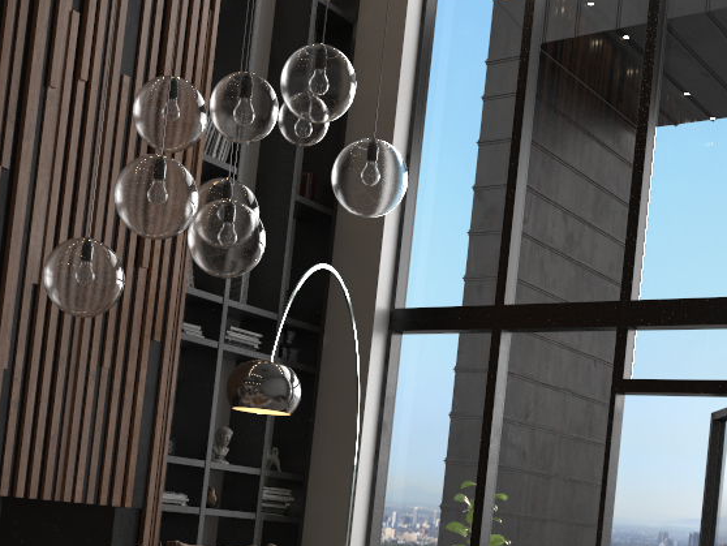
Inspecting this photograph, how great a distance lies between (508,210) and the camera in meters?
7.43

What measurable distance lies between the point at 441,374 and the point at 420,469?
0.65 metres

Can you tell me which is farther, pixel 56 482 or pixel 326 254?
pixel 326 254

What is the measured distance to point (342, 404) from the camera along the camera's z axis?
7678 mm

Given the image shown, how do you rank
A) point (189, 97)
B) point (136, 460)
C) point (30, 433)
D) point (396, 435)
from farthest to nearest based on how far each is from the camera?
point (396, 435) → point (136, 460) → point (30, 433) → point (189, 97)

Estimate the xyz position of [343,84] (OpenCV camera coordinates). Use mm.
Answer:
(-58, -527, 3393)

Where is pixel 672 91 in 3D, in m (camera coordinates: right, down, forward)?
(1.83, -1.05, 7.05)

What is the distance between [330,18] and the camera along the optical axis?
27.2ft

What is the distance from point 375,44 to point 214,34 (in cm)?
157

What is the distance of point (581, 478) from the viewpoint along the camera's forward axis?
678cm

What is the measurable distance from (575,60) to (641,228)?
1271 mm

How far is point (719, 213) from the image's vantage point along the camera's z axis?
21.9 ft

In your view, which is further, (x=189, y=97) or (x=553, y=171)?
(x=553, y=171)

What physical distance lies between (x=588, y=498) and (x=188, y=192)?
165 inches

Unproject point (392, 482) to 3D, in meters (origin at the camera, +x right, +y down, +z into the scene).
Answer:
(0.20, 1.41, 7.60)

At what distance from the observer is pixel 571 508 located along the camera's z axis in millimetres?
6767

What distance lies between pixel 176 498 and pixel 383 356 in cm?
178

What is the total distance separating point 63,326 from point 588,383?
3098 millimetres

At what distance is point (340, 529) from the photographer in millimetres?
7440

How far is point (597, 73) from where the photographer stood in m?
7.40

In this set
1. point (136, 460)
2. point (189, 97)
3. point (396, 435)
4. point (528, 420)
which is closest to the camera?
point (189, 97)

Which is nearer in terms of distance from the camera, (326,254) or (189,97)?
(189,97)

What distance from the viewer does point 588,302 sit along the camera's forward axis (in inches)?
273
